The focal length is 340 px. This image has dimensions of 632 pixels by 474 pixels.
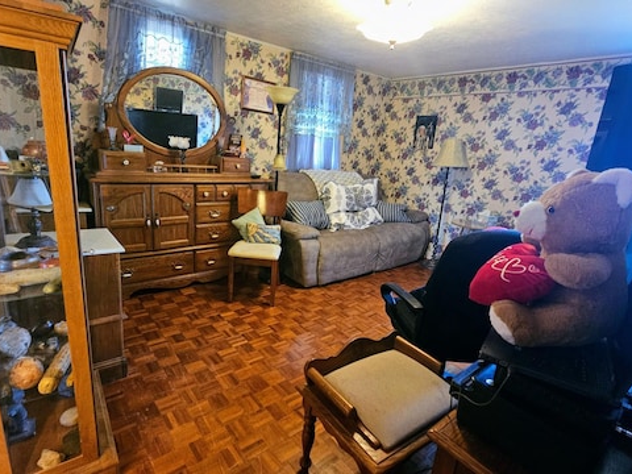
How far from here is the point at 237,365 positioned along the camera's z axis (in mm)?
1916

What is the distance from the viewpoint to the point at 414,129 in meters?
4.26

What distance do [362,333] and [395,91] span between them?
10.8 ft

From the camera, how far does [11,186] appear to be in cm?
99

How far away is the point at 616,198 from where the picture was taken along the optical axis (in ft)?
2.13

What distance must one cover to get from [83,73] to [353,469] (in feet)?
10.1

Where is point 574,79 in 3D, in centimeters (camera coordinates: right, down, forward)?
(233, -142, 314)

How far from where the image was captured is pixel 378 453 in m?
0.94

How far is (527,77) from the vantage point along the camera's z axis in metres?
3.38

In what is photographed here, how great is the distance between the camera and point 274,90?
2919mm

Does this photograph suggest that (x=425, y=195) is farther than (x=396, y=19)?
Yes

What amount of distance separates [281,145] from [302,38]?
103 cm

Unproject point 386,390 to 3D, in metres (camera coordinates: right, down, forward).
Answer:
(0.22, 0.49, 1.08)

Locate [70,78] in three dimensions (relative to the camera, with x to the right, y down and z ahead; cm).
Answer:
(-182, -118, 240)

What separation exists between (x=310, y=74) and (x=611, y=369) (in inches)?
141

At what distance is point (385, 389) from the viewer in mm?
1084

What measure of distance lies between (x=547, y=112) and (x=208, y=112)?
10.5 feet

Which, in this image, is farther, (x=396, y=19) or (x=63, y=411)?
(x=396, y=19)

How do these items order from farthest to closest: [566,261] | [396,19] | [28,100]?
[396,19]
[28,100]
[566,261]

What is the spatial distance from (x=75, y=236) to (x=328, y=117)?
3330 mm

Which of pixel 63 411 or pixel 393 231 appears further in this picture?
pixel 393 231

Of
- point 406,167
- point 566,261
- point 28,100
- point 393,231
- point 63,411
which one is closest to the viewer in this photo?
point 566,261

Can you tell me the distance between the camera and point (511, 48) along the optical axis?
2864mm
